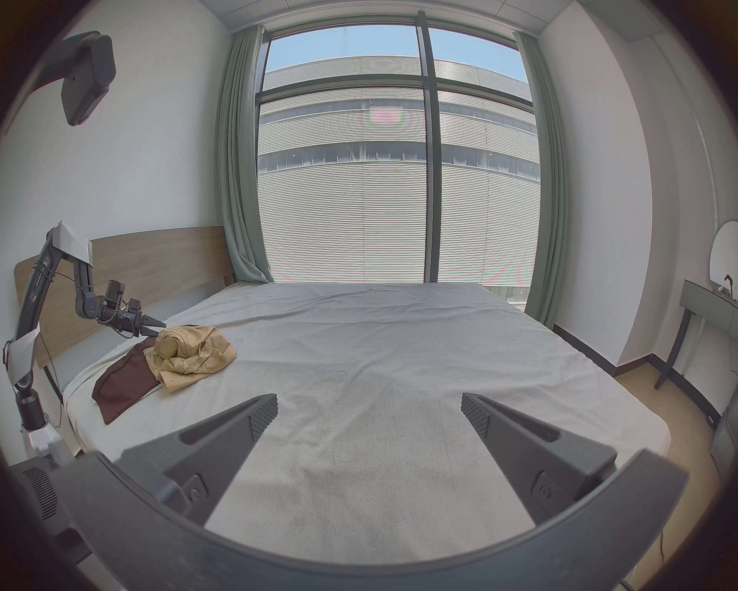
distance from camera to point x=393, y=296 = 1.14 meters
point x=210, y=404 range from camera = 0.37 meters
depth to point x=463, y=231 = 1.36 meters
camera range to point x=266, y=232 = 1.43 meters
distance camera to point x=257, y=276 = 1.41 meters
